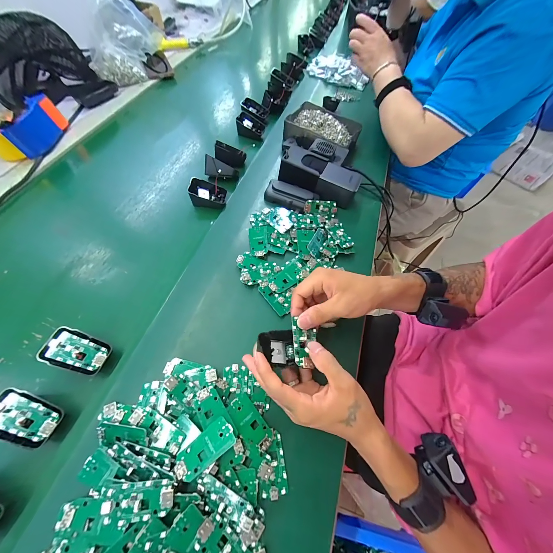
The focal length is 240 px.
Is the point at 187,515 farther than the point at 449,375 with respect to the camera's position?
No

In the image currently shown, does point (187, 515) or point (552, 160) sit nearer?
point (187, 515)

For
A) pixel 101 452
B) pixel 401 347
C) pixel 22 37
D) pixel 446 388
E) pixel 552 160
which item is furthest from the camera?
pixel 552 160

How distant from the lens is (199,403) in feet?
0.905

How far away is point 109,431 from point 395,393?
15.04 inches

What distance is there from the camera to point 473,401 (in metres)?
0.315

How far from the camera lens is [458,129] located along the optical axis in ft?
1.535

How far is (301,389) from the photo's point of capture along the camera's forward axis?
0.932 feet

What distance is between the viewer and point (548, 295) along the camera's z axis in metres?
0.232

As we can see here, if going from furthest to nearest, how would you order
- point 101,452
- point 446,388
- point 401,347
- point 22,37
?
point 22,37 → point 401,347 → point 446,388 → point 101,452

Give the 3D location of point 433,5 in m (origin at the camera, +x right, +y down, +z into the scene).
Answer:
(0.693, -1.195, 1.037)

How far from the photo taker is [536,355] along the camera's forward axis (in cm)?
22.4

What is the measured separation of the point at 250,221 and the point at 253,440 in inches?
13.23

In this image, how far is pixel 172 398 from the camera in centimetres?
28.1

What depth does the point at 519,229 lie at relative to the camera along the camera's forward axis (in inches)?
61.40

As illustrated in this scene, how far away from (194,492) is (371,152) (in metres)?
0.702

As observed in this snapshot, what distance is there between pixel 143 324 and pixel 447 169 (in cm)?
77.2

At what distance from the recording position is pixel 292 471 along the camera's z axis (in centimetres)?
27.0

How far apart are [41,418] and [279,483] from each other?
281 mm

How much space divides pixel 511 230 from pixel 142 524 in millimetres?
2218

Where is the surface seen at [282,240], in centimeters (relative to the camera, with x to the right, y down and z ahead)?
(1.0, -6.3, 41.5)

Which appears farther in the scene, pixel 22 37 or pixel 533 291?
pixel 22 37

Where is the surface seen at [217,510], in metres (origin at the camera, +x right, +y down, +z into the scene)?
(-0.059, 0.236, 0.237)
